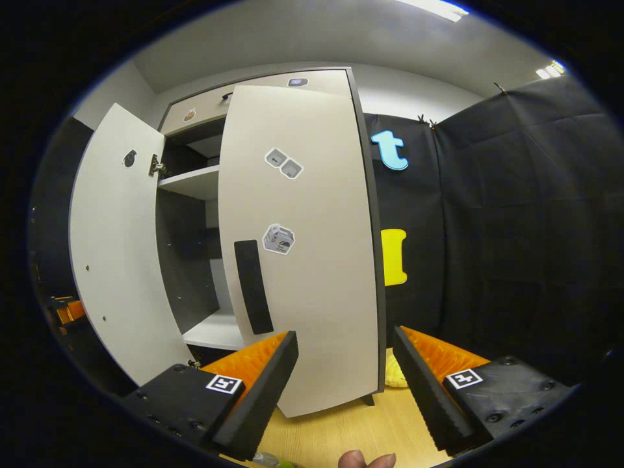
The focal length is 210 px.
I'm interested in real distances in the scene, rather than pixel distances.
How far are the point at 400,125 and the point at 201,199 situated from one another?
112.2 centimetres

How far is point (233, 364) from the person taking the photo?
0.090m

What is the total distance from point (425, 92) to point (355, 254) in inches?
78.60

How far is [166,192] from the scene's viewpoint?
433 mm

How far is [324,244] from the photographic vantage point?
340 millimetres

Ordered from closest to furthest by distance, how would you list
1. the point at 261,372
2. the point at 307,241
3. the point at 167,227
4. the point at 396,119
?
the point at 261,372 < the point at 307,241 < the point at 167,227 < the point at 396,119

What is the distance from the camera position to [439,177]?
0.993 meters

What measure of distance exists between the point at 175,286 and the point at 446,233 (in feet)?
4.047

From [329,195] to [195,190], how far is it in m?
0.409

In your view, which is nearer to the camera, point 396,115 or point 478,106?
point 478,106

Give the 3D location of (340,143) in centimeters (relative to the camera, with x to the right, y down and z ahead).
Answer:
(5.0, -19.2, 35.6)

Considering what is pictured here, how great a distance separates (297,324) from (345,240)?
18.7 cm

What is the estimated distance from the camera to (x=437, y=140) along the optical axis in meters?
0.978

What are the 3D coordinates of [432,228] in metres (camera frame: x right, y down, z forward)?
(0.646, -0.037, 0.987)

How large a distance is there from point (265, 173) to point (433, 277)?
1.075 metres

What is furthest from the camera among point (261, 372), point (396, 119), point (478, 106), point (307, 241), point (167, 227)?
point (396, 119)

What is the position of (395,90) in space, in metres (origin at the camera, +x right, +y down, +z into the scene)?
(0.630, -1.366, 1.226)

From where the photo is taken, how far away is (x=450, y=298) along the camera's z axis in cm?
94.0

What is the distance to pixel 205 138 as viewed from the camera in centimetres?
47.9

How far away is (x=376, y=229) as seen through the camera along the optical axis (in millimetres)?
356

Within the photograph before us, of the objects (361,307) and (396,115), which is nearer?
(361,307)

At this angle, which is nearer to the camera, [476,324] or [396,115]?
[476,324]

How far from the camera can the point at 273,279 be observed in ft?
1.060
